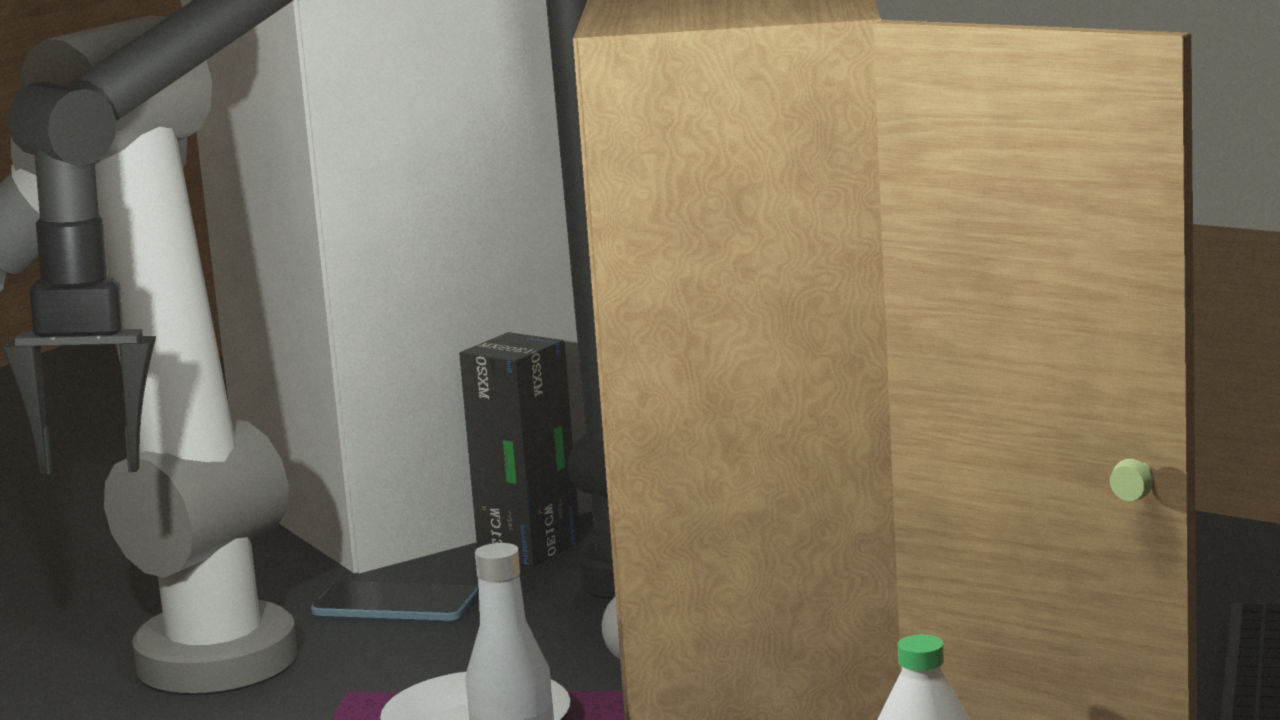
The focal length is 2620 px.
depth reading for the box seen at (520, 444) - 2.41 m
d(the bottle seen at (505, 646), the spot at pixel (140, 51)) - 0.52 m
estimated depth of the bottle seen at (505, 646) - 1.82 m
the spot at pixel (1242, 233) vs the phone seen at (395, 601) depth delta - 4.16 m
